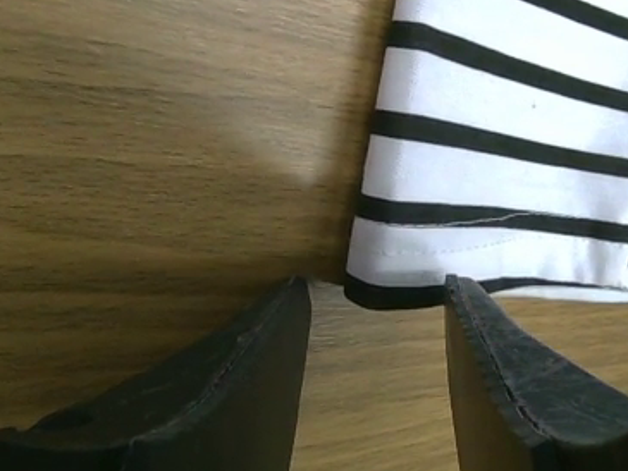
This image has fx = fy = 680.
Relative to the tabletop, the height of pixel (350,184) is 0.000 metres.
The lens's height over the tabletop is 0.124 metres.
